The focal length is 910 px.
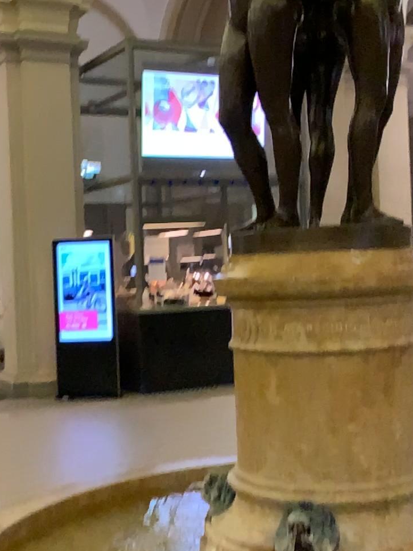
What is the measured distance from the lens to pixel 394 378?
2.08m

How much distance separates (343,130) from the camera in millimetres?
2133

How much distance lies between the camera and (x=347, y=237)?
2.04 meters

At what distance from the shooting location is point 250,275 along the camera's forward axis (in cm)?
207

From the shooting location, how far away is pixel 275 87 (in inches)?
81.6

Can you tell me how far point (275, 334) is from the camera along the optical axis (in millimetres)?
2065

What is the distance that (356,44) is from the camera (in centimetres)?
209

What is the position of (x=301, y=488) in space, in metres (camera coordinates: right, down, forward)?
(0.21, 0.47, 2.03)

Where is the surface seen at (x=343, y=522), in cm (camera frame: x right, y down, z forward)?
(30, 54, 201)

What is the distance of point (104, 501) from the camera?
9.32ft

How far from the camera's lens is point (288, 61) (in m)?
2.06
